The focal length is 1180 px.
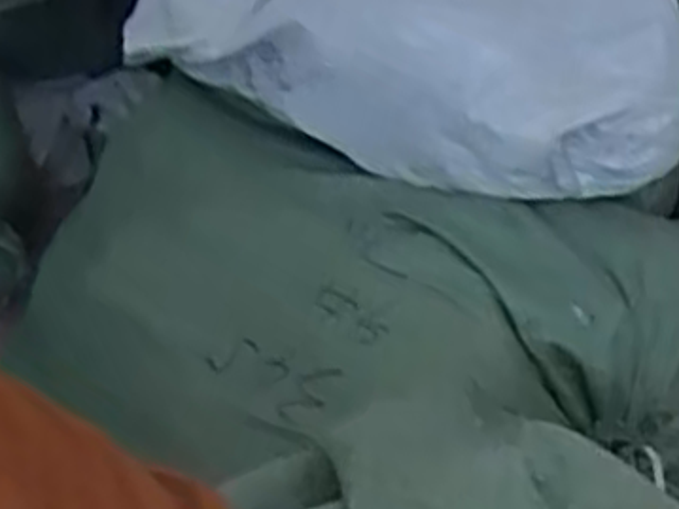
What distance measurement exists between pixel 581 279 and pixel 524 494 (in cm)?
46.8

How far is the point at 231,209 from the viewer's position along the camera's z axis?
4.126 ft

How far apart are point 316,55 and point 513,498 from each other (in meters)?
0.640

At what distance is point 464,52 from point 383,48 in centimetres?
8.2

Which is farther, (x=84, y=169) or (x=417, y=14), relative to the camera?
(x=84, y=169)

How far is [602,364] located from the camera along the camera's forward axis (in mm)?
1118

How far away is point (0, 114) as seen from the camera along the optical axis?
1.765 metres

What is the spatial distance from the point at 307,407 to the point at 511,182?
12.33 inches

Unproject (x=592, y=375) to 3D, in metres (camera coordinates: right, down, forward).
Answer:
(0.239, 0.115, 1.110)

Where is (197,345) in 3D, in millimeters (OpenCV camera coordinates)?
(-138, 88, 1175)

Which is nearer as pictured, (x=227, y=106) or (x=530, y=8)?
(x=530, y=8)

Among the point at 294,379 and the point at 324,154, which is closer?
the point at 294,379

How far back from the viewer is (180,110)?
137.7cm

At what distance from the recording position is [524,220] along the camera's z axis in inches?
46.76

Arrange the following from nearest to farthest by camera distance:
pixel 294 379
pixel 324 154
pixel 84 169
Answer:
pixel 294 379 → pixel 324 154 → pixel 84 169

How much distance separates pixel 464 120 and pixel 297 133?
0.679 feet

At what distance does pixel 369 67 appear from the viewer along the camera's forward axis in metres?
1.196

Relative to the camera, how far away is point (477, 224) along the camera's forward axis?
1.176m

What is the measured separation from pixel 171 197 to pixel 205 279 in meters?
0.123

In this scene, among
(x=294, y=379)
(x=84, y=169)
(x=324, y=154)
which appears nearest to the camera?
(x=294, y=379)

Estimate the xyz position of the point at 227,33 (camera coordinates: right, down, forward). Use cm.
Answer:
(-12.0, -23.8, 127.3)

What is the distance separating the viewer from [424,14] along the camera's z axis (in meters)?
1.181

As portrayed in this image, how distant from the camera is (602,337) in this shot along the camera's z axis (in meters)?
1.131
